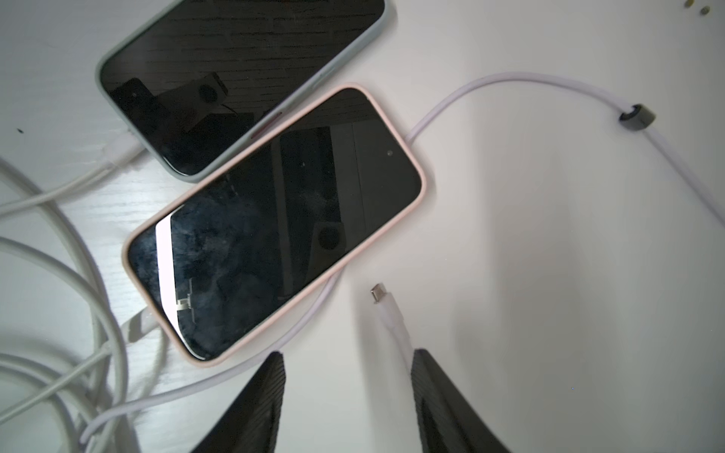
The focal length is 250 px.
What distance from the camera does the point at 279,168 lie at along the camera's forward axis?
140 mm

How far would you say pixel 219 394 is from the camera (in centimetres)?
14.0

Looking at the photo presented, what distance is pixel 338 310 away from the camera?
15.0cm

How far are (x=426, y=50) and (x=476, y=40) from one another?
3.6 cm

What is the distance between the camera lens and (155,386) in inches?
5.35

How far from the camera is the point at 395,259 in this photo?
0.509 feet

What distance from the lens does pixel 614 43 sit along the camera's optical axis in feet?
0.596

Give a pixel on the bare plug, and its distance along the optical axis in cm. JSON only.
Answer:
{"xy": [377, 292], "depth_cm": 15.3}

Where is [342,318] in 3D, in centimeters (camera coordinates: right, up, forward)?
(-0.5, -5.3, 15.0)

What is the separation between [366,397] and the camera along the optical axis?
0.151m

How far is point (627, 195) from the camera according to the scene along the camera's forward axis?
0.586 feet

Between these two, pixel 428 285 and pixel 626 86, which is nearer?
pixel 428 285

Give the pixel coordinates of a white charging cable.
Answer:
(392, 318)

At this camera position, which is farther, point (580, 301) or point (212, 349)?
point (580, 301)

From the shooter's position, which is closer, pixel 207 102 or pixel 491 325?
pixel 207 102

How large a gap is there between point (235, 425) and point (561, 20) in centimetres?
27.5

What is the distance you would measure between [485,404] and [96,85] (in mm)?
282

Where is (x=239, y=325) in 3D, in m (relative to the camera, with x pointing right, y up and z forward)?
(-0.059, -0.052, 0.136)

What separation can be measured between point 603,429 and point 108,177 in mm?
337
